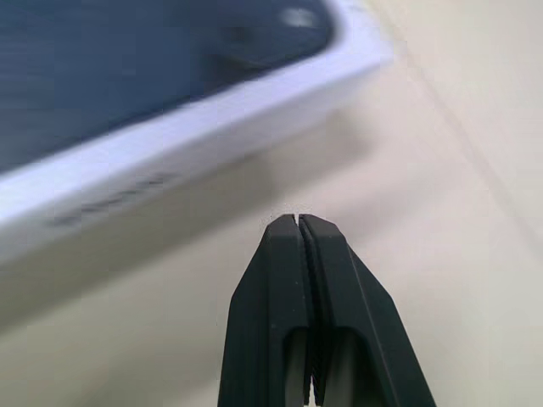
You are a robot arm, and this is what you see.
- nearer item, the spot at pixel 267,259 vs the spot at pixel 405,185: The spot at pixel 267,259
- the spot at pixel 405,185 to the spot at pixel 310,176 dist: 47 millimeters
- the spot at pixel 400,154 z-depth: 159 millimeters
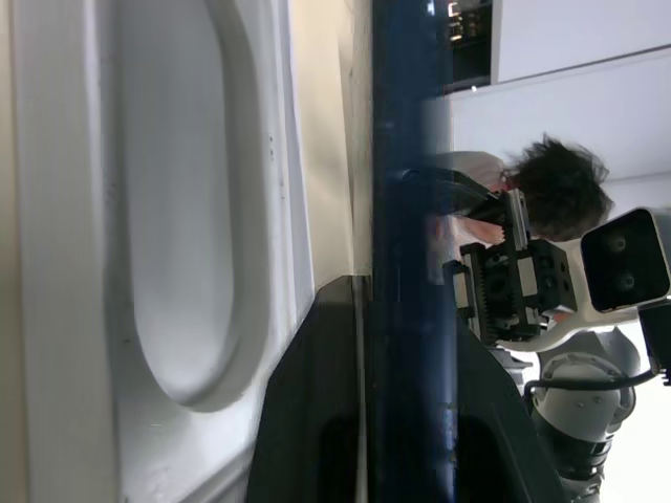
- nearer item, the spot at pixel 252,163 vs the spot at pixel 288,158: The spot at pixel 252,163
- the spot at pixel 37,84 to the spot at pixel 252,163 dist: 83 millimeters
- the spot at pixel 37,84 z-depth: 84 millimeters
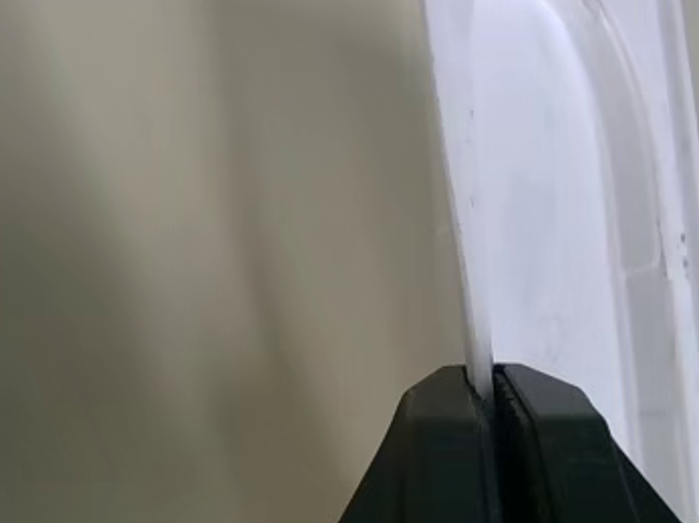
- nearer item, the spot at pixel 33,298 vs the spot at pixel 238,57: The spot at pixel 33,298
- the spot at pixel 238,57 to the spot at pixel 144,155 dist: 45 millimeters
- the spot at pixel 144,155 z-depth: 166 millimeters
